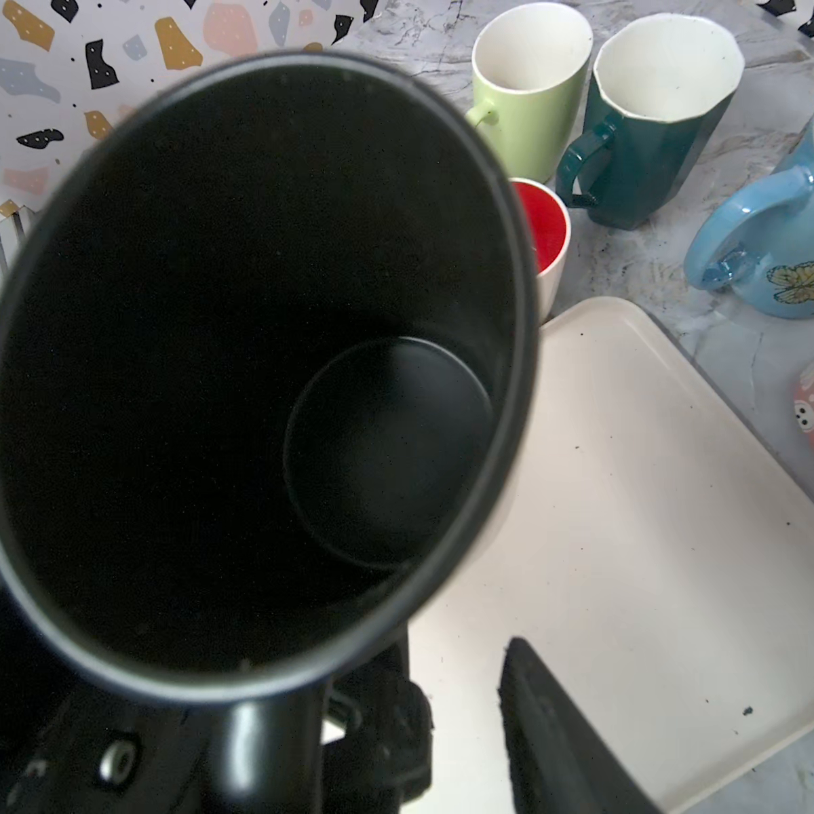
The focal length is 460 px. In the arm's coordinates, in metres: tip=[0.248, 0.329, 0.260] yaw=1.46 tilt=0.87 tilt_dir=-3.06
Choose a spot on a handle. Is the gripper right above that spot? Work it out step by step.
Handle: at (265, 740)
Going straight down, the gripper lands at: (379, 664)
Error right in the picture: about -0.007 m
Error up in the picture: about -0.005 m
Picture right, in the arm's axes = (cos(yaw), sin(yaw)) = (cos(1.46), sin(1.46)) = (0.111, 0.994)
Picture up, in the arm's axes = (-sin(yaw), cos(yaw)) = (-0.994, 0.111)
Move = error right * picture right + error up * picture up = -0.007 * (0.111, 0.994) + (-0.005) * (-0.994, 0.111) = (0.004, -0.008) m
Goal = tip + move = (0.248, 0.329) + (0.004, -0.008) = (0.252, 0.321) m
Distance to move = sqrt(0.004^2 + (-0.008)^2) = 0.009 m
Lined up (within 0.02 m)? 0.009 < 0.02, so yes
